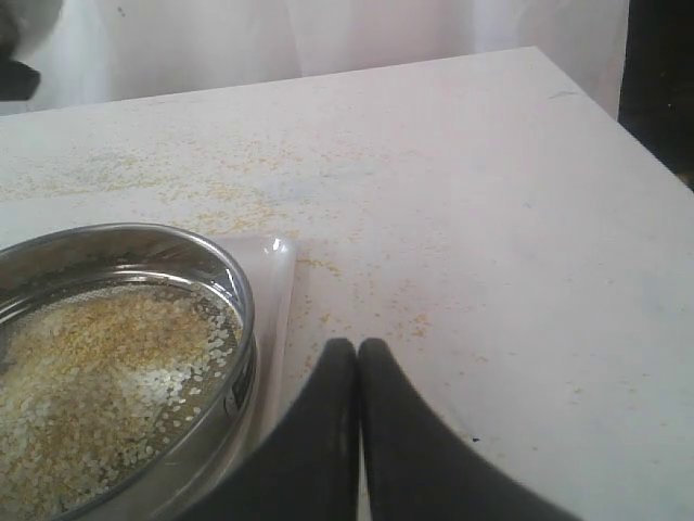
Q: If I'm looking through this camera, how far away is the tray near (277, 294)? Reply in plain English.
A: From where the picture was taken, the tray near (277, 294) is about 0.366 metres away.
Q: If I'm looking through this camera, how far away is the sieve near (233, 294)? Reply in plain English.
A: From where the picture was taken, the sieve near (233, 294) is about 0.333 metres away.
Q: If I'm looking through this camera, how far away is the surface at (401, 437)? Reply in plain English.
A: From where the picture was taken, the surface at (401, 437) is about 0.077 metres away.
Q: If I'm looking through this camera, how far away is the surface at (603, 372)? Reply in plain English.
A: From where the picture was taken, the surface at (603, 372) is about 0.290 metres away.
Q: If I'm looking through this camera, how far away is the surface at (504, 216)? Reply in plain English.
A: From where the picture was taken, the surface at (504, 216) is about 0.408 metres away.
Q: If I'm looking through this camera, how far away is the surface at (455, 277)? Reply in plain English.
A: From where the picture was taken, the surface at (455, 277) is about 0.362 metres away.
